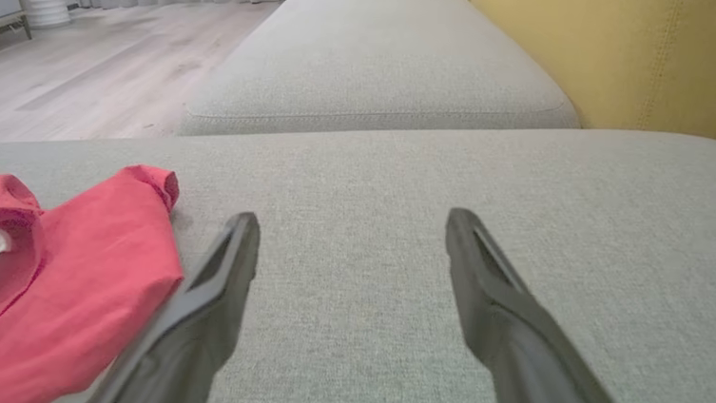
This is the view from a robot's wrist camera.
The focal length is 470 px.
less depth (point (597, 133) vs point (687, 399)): point (687, 399)
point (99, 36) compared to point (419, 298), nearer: point (419, 298)
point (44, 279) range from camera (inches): 8.9
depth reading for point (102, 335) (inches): 7.9
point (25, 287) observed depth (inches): 9.0
